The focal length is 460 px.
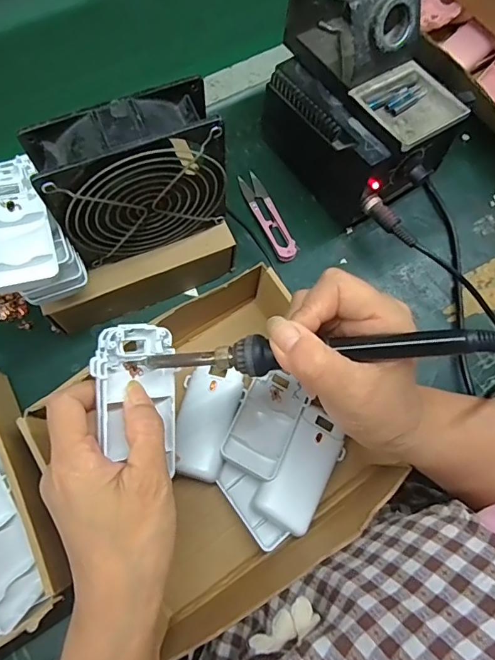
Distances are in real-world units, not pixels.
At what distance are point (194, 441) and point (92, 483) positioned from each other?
0.388 ft

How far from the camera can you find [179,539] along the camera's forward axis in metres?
0.353

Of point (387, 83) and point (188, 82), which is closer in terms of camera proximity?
point (188, 82)

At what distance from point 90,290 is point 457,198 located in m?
0.367

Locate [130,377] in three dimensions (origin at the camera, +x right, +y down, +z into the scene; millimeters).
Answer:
(-71, 28, 278)

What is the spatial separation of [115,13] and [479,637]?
67.8cm

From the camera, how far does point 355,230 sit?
17.74 inches

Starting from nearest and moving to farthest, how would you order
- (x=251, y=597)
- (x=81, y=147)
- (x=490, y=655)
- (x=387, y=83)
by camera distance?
(x=490, y=655), (x=81, y=147), (x=251, y=597), (x=387, y=83)

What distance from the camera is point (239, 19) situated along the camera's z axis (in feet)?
1.854

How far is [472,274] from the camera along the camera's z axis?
442mm

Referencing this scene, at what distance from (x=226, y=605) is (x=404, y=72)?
0.440 meters

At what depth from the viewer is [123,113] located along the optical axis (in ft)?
0.869

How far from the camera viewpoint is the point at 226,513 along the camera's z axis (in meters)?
0.358

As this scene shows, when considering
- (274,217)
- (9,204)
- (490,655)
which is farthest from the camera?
(274,217)

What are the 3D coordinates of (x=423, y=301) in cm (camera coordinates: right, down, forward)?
(16.2, -2.7, 43.2)

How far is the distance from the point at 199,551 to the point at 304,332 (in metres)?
0.212

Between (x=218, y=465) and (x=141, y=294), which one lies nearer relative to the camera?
(x=218, y=465)

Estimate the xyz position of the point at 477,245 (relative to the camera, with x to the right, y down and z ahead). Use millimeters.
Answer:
(224, -83, 454)

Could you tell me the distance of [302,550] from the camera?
0.342m

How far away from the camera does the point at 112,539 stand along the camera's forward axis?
0.773ft

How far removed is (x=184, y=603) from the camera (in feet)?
1.110

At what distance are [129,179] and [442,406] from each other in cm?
24.2

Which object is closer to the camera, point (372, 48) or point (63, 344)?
point (372, 48)
